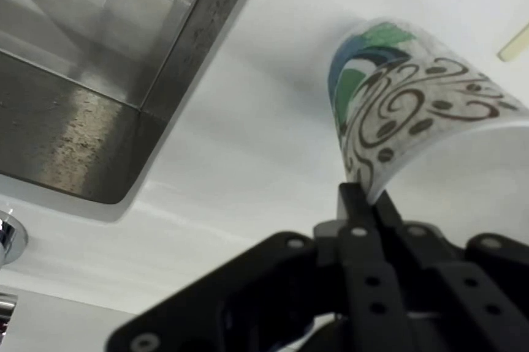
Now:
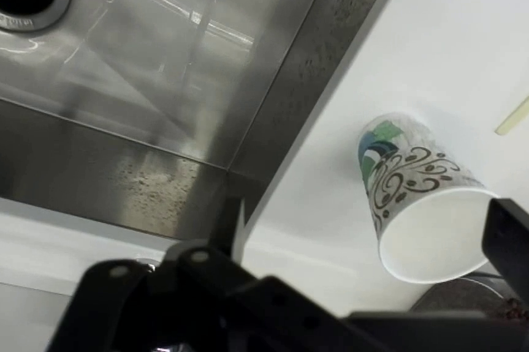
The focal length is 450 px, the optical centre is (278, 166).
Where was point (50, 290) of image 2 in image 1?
out of view
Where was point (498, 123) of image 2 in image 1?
[504, 41]
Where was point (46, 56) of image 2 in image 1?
out of view
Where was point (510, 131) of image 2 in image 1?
[518, 56]
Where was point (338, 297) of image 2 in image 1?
hidden
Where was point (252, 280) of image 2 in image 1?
on the gripper
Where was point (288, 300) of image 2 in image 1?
on the gripper
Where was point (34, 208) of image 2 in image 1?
out of view
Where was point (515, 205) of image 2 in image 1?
on the gripper
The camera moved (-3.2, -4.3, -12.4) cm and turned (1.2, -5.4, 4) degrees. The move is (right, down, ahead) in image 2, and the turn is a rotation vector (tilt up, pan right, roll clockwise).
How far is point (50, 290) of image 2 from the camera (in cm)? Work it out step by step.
Match in image 1: out of view, so can't triangulate
Estimated depth ≈ 44.9 cm
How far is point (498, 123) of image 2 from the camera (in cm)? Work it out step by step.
Match in image 1: (504, 41)
Lens distortion: small
Corrected for the turn = (504, 41) rotated by (-1.2, 5.4, -4) degrees = (549, 27)
Disparity in y = 27 − 123 = -96 px
Pixels from centre = 27 − 166 = -139 px
Depth = (focal length × move down − pixels from centre × move ahead) / disparity = (450 × (-4.3) − (-139) × (-12.4)) / (-96) = (-1935 − 1723.6) / (-96) = -3658.6 / (-96) = 38.1 cm
